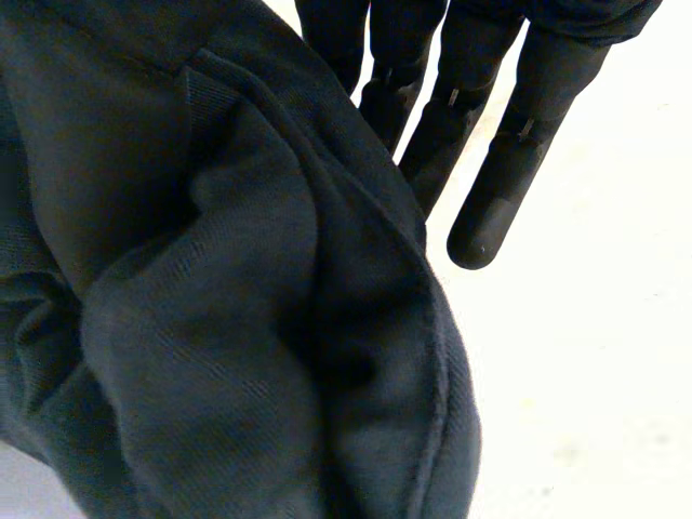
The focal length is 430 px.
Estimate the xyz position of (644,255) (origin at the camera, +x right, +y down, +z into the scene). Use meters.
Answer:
(0.386, 0.000, 0.538)

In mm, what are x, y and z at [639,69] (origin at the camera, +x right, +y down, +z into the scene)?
(406, -255, 576)

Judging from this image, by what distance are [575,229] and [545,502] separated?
34.8 centimetres

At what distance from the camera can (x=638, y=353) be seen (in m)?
0.522

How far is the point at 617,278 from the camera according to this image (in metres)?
0.542

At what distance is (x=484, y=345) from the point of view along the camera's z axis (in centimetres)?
57.0

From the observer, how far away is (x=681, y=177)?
0.541 m

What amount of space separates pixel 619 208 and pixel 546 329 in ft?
0.609

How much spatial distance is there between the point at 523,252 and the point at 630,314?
0.148m

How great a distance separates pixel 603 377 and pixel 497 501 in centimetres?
20.5

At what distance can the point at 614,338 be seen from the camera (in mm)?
531

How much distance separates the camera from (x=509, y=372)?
55.7 centimetres

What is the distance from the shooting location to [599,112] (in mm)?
581

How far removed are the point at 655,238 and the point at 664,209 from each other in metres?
0.040

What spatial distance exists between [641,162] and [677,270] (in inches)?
5.77

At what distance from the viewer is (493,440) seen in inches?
21.60

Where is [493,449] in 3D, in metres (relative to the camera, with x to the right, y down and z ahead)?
(0.196, 0.250, 0.547)

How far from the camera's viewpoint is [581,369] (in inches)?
21.07
